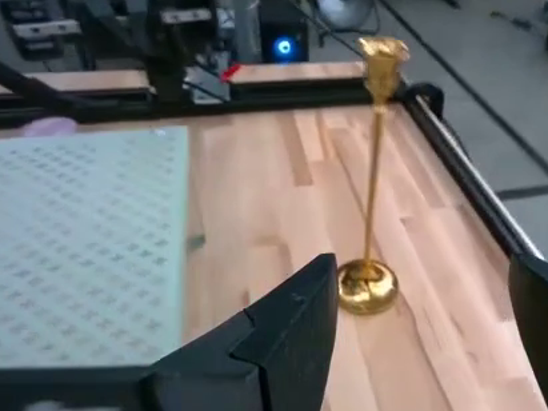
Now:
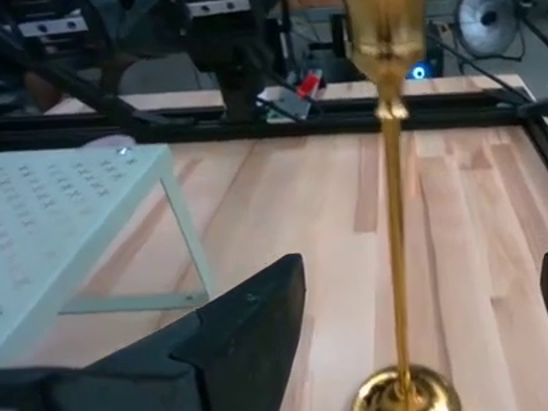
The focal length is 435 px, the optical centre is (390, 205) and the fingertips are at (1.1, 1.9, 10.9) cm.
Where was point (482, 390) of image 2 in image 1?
[405, 268]
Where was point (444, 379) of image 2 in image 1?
[384, 263]
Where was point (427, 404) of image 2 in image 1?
[378, 277]
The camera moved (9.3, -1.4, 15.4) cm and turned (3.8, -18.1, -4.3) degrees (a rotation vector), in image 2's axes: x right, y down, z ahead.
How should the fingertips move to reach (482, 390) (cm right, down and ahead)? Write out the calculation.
In image 1: (405, 268)
Lens distortion: small
With the camera's turn undone = (405, 268) rotated by (-3.8, 18.1, 4.3) degrees = (544, 309)
Disparity in y = 309 - 390 = -81 px
Pixels from centre = 309 - 205 = 104 px
Depth = (focal length · move down - pixels from centre · move ahead) / disparity = (435 · (-1.4) - 104 · 15.4) / (-81) = (-609 - 1601.6) / (-81) = -2210.6 / (-81) = 27.3 cm
Right of the camera = (x - centre x) · depth / focal length = (482 - 390) · 27.3 / 435 = 5.8 cm
Down from the camera = (y - centre y) · depth / focal length = (390 - 205) · 27.3 / 435 = 11.6 cm
From the fingertips = (right, down, depth) - fingertips = (5.8, 11.6, 27.3) - (1.1, 1.9, 10.9) = (4.7, 9.7, 16.4) cm
Would the fingertips close on that exact spot? no
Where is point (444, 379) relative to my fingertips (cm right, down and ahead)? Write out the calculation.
In image 1: (384, 263)
Lens distortion: small
With the camera's turn undone = (384, 263) rotated by (-3.8, 18.1, 4.3) degrees = (520, 301)
Disparity in y = 301 - 379 = -78 px
Pixels from centre = 301 - 205 = 96 px
Depth = (focal length · move down - pixels from centre · move ahead) / disparity = (435 · (-1.4) - 96 · 15.4) / (-78) = (-609 - 1478.4) / (-78) = -2087.4 / (-78) = 26.8 cm
Right of the camera = (x - centre x) · depth / focal length = (444 - 390) · 26.8 / 435 = 3.3 cm
Down from the camera = (y - centre y) · depth / focal length = (379 - 205) · 26.8 / 435 = 10.7 cm
From the fingertips = (right, down, depth) - fingertips = (3.3, 10.7, 26.8) - (1.1, 1.9, 10.9) = (2.2, 8.8, 15.9) cm
Would the fingertips close on that exact spot? no
